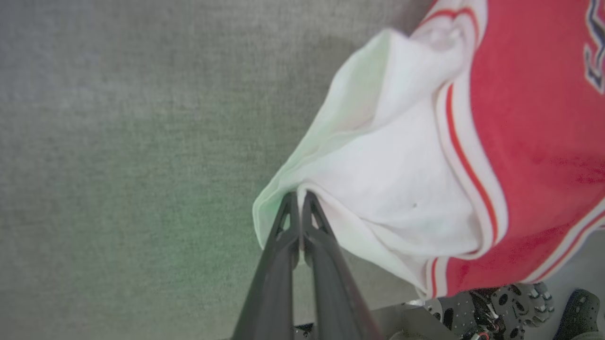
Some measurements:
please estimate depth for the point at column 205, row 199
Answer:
approximately 10.3 centimetres
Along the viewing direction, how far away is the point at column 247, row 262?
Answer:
approximately 11.4 centimetres
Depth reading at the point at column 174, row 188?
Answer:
approximately 10.0 centimetres
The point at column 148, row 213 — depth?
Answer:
approximately 10.1 centimetres
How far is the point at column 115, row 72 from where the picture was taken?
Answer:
approximately 8.8 centimetres
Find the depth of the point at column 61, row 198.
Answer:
approximately 9.5 centimetres
